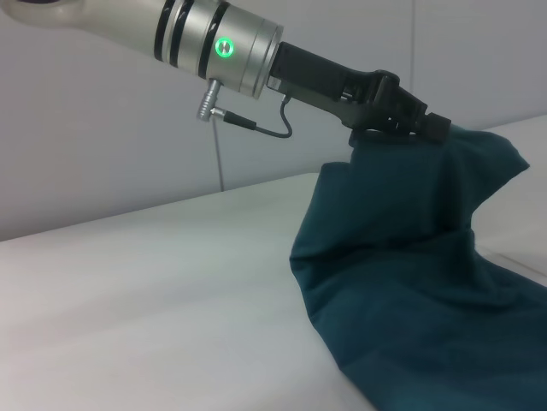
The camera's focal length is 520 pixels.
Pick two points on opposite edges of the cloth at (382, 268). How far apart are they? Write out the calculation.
Actual size ≈ 21.4 cm
Endpoints: (292, 268), (504, 268)
Apparent size = 504 - 292 = 212 px
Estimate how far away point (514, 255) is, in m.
0.553
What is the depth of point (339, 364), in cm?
40.8
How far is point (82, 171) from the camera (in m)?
0.763
